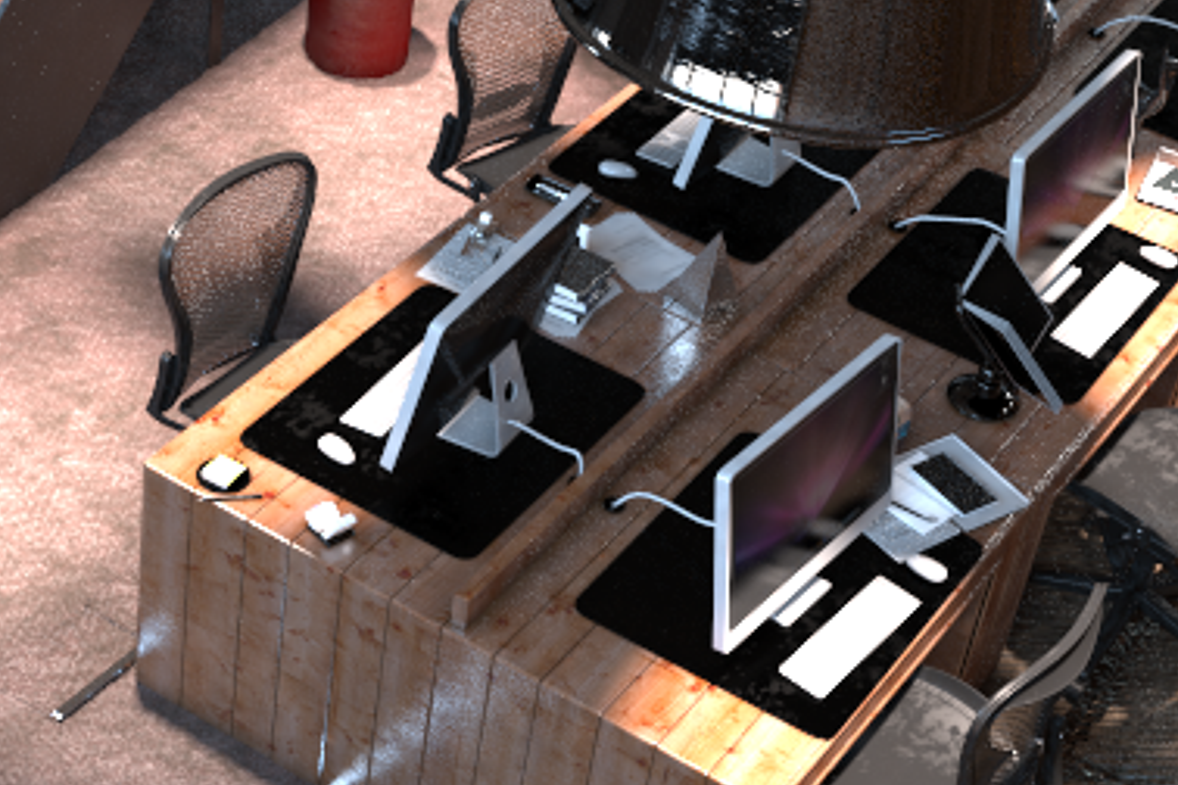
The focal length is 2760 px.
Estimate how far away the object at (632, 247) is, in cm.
743.6
